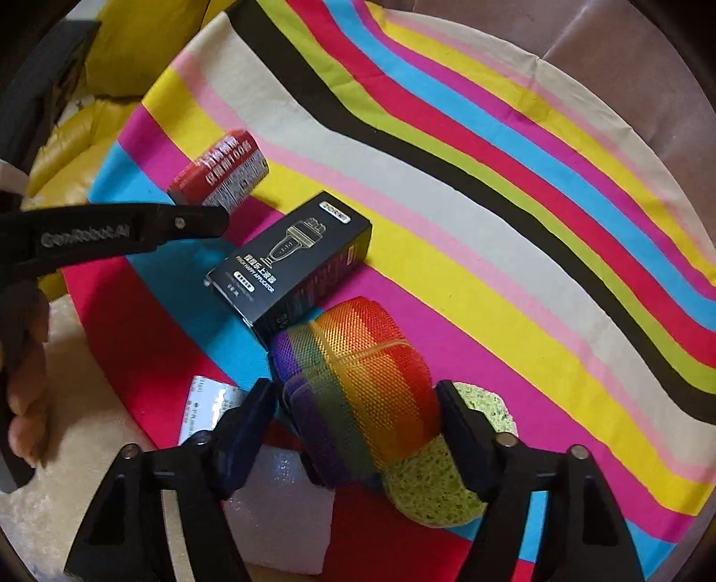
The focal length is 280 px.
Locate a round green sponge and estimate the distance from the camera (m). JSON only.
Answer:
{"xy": [443, 484], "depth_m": 0.107}

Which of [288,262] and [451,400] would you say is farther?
[288,262]

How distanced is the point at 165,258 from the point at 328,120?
0.219m

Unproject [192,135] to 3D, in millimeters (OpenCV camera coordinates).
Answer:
(-162, -175, 202)

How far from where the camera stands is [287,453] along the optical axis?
10.1 centimetres

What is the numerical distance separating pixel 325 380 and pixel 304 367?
0.010 metres

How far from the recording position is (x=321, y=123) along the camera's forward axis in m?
0.248

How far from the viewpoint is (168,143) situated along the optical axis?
0.194 m

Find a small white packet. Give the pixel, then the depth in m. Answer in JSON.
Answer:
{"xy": [206, 408], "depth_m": 0.103}

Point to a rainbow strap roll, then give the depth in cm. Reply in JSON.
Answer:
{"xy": [358, 385], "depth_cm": 8.8}

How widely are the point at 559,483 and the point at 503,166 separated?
33.0 cm

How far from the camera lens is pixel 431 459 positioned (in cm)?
11.3

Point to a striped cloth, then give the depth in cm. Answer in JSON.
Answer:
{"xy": [492, 224], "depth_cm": 21.0}

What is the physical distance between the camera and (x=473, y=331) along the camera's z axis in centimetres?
16.2

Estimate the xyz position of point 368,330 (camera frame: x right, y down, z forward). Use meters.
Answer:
(0.006, 0.008, 0.107)

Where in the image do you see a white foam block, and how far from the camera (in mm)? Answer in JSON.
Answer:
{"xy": [278, 515], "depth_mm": 86}

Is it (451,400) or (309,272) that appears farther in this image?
(309,272)

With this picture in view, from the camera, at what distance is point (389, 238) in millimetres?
187

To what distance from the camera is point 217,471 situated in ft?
0.199

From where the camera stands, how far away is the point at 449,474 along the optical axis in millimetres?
109

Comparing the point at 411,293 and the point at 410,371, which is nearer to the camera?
the point at 410,371

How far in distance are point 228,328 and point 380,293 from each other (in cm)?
9.2
